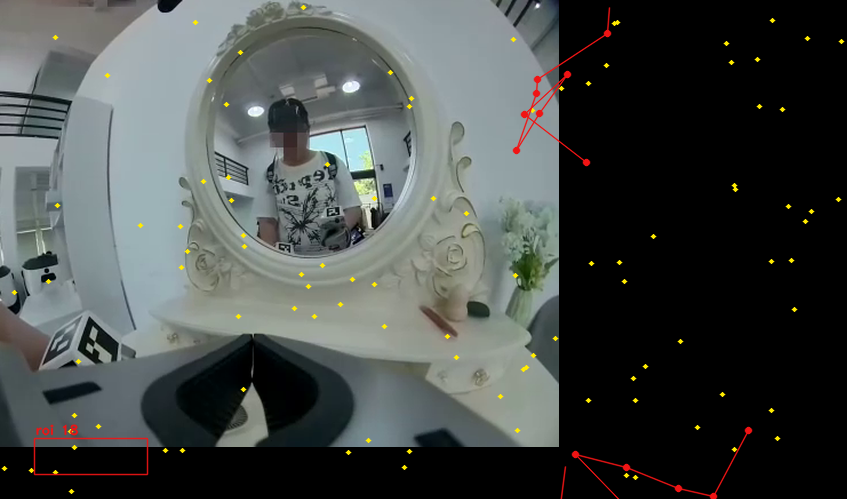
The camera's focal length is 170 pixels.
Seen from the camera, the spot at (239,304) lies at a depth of 36.4 centimetres.
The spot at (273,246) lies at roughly 36.8 centimetres from the camera.
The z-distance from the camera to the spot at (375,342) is 20.9 centimetres.
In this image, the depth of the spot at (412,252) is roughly 26.6 centimetres.
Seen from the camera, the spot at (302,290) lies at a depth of 32.3 centimetres.
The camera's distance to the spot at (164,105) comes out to 47.4 centimetres.
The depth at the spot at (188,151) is 39.1 centimetres.
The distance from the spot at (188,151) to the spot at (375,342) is 54.9 centimetres.
